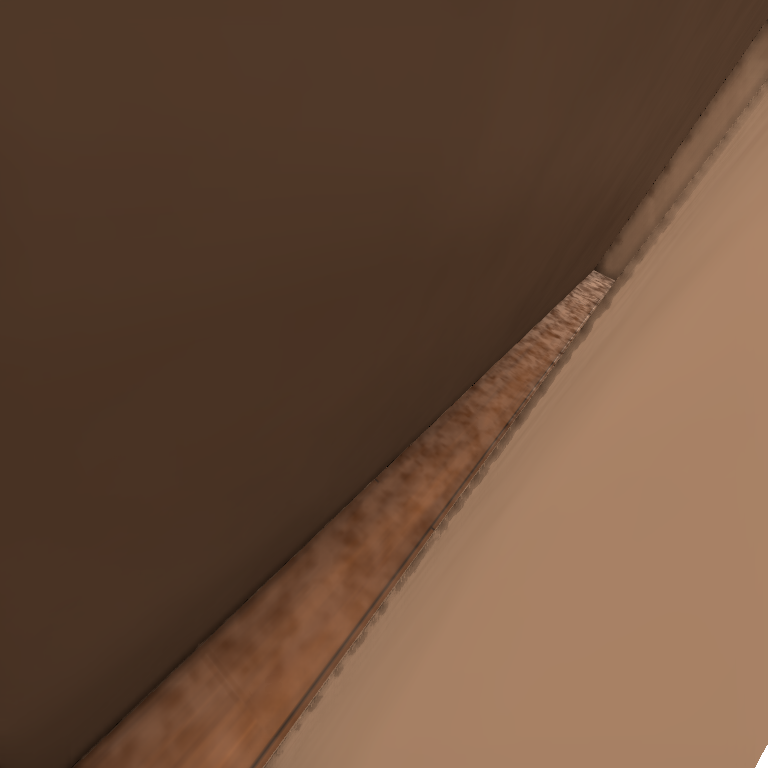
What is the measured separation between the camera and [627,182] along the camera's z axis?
1.140m

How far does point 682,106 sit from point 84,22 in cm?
158.7

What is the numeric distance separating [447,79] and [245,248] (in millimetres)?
156

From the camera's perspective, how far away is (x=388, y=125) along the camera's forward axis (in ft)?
0.649

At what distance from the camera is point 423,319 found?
41.8 centimetres

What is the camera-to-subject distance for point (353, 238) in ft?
0.758

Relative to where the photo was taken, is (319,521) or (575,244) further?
(575,244)

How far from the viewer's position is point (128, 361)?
0.158 m

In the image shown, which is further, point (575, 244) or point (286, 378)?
point (575, 244)

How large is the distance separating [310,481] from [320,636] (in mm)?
248

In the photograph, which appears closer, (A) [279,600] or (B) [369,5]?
(B) [369,5]

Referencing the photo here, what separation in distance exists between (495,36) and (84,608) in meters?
0.438

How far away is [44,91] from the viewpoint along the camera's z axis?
95 millimetres

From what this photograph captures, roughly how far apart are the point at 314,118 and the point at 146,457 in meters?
0.188

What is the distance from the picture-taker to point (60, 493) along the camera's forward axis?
0.171 metres

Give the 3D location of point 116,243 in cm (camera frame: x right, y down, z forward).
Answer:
(-9.2, -4.9, 12.8)

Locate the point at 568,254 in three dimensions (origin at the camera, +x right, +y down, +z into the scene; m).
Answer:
(0.520, -0.365, 1.045)

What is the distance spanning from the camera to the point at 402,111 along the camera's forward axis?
0.200 metres

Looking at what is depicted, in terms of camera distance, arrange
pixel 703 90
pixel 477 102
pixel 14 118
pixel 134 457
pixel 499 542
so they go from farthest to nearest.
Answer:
pixel 703 90 > pixel 477 102 > pixel 134 457 > pixel 14 118 > pixel 499 542

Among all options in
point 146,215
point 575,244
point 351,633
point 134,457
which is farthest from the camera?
point 575,244

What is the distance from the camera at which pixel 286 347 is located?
0.797ft

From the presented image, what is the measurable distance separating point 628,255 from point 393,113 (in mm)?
2636

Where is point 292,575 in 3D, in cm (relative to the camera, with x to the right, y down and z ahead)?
(-13.9, 29.1, 56.3)
